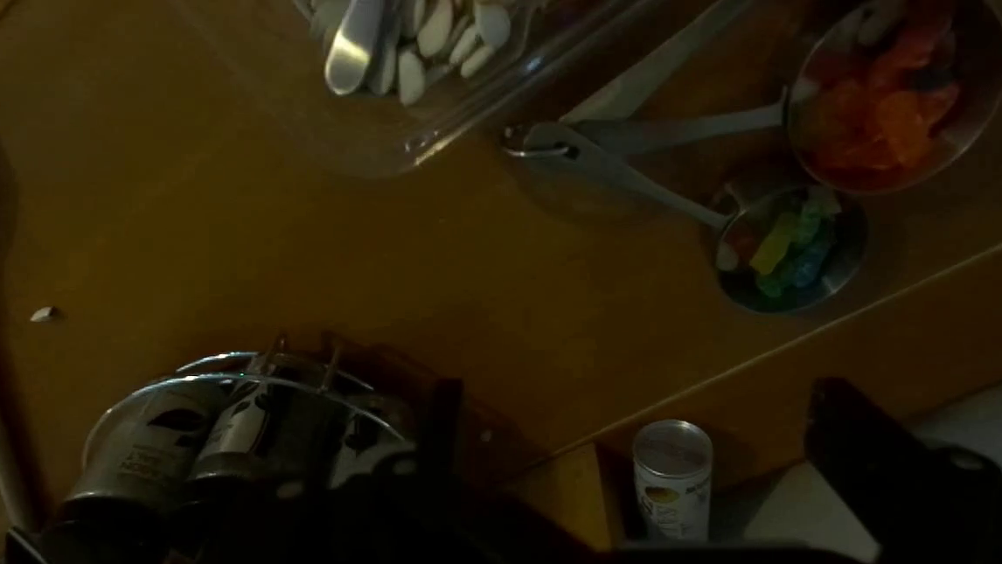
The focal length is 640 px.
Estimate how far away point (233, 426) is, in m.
0.260
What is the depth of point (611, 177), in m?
0.233
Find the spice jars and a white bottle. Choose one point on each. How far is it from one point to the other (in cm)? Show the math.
Spice jars: pixel (237, 433), depth ≈ 25.6 cm
White bottle: pixel (671, 477), depth ≈ 31.8 cm
Gap in the image plane ≈ 19.1 cm
Depth gap = 31.8 - 25.6 = 6.2 cm
Total distance = √(gap in the image plane² + depth gap²) = √(19.1² + 6.2²) = 20.1 cm
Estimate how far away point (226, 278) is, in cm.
29.8
